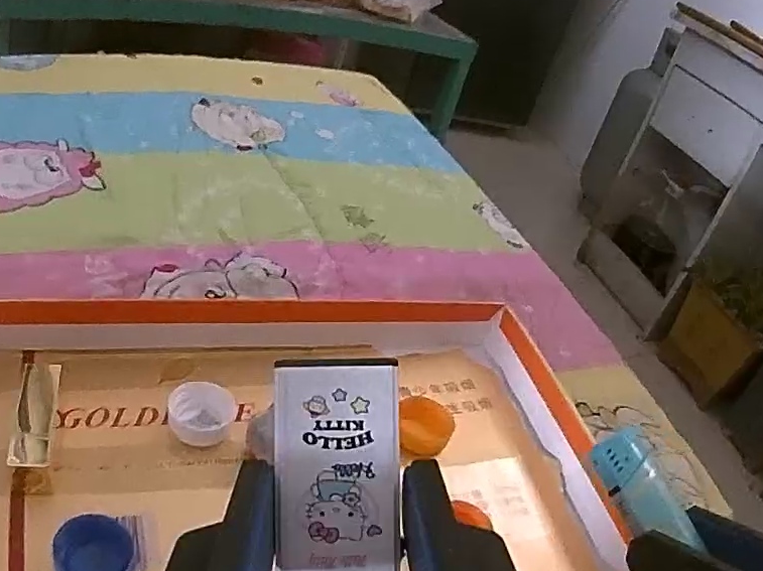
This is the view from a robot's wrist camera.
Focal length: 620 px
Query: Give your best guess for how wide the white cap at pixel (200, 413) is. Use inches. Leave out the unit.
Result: 1.2
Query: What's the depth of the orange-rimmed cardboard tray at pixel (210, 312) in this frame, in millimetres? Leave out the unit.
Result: 297
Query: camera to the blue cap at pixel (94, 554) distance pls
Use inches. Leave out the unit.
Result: 7.7
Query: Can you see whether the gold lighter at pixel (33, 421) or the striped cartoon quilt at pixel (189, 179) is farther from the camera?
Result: striped cartoon quilt
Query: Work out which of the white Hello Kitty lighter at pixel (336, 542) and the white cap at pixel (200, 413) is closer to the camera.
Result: white Hello Kitty lighter
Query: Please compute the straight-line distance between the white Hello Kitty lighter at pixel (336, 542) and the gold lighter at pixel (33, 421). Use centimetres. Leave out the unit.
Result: 18.6
